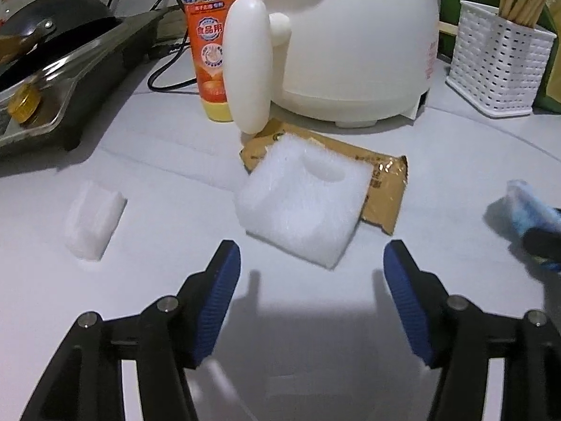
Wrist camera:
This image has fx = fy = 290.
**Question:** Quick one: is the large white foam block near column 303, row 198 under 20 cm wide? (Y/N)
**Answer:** Y

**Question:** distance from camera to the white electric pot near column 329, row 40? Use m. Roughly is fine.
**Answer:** Roughly 0.19 m from the viewpoint.

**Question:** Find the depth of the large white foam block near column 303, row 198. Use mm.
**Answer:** The depth is 158 mm.

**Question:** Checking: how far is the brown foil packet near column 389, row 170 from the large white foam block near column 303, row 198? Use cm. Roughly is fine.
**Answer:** About 8 cm apart.

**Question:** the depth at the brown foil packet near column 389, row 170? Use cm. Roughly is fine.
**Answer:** Its depth is about 20 cm.

